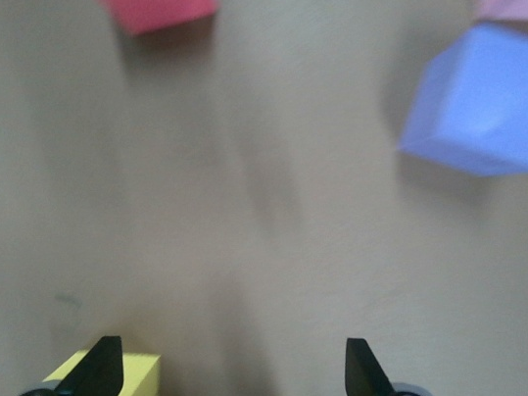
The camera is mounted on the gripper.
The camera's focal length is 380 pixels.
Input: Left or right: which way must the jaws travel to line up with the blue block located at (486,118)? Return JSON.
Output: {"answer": "right"}
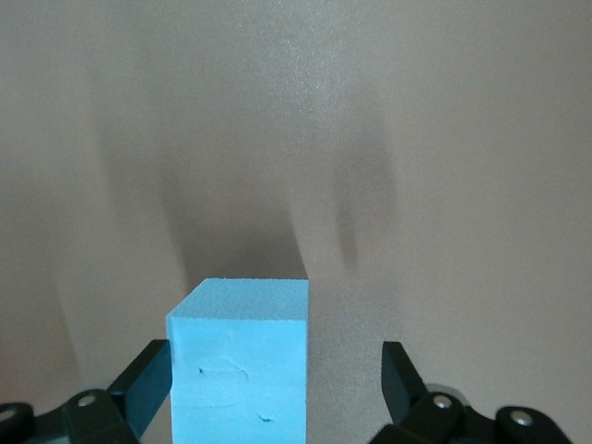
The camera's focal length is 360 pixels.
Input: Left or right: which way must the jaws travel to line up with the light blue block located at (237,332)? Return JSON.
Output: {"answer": "left"}
